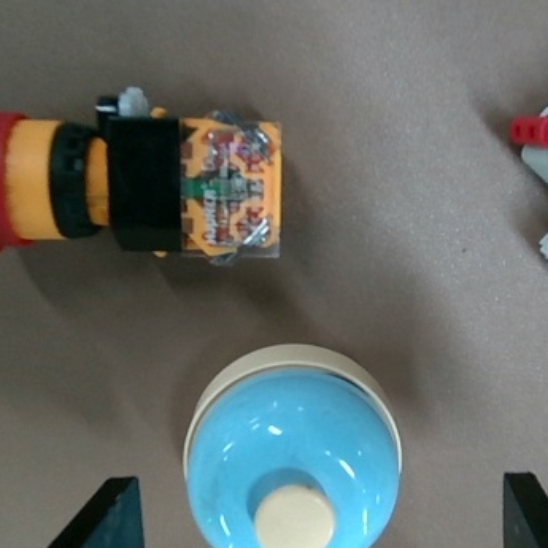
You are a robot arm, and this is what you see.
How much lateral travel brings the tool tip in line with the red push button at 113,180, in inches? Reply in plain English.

The TCP must translate sideways to align with the red push button at 113,180, by 1.8in to the left.

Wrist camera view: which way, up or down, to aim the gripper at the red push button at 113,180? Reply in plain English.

From the wrist cam's viewpoint, getting the tool on the red push button at 113,180 means going up.

